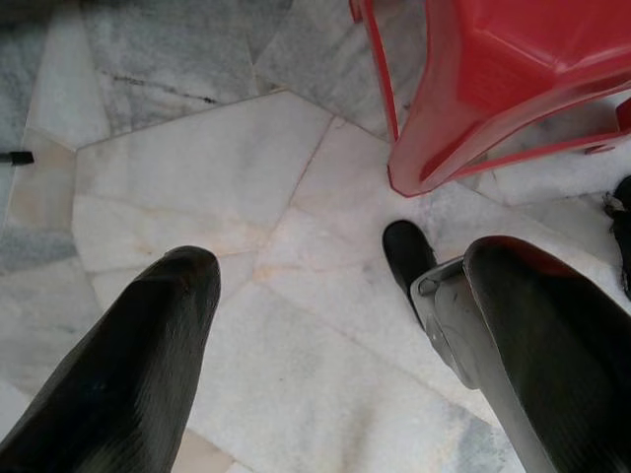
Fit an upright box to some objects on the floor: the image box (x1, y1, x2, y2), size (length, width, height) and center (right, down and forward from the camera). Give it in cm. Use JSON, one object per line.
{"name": "black fabric item", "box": [383, 220, 437, 307], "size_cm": [12.2, 7.0, 3.9], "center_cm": [14.9, 3.5, 62.3]}

